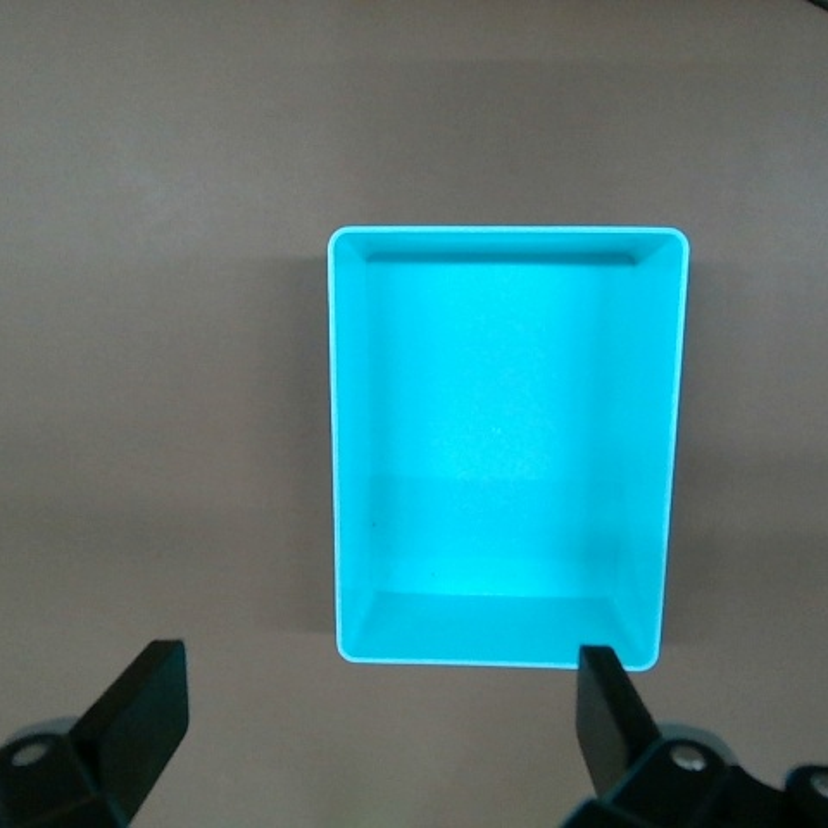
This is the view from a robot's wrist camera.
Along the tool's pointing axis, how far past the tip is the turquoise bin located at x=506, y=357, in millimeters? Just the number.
401
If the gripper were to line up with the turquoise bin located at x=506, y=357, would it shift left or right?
right
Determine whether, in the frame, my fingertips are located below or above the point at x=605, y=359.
below
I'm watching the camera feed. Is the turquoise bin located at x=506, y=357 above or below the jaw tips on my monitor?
above
